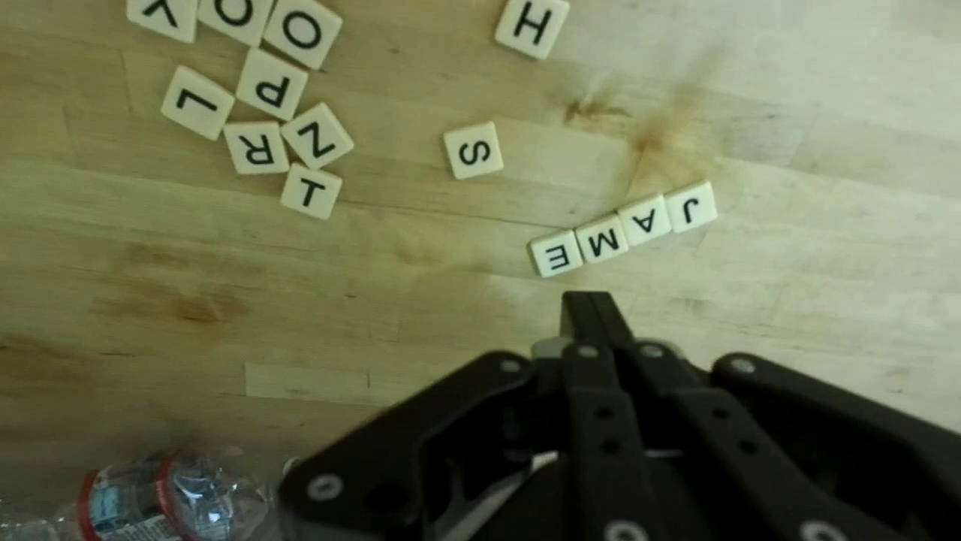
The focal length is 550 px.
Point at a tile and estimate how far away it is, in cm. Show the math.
Location: (315, 134)
Edges: (296, 153), (340, 121)
Apparent size = sqrt((340 - 296)^2 + (153 - 121)^2) = 54 px
Physical size ≈ 2.0 cm
Depth = focal length * physical size / apparent size = 550 * 2.0 / 54 = 20.4 cm
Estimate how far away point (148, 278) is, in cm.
22.8
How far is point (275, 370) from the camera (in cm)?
26.5
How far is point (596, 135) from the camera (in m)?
0.203
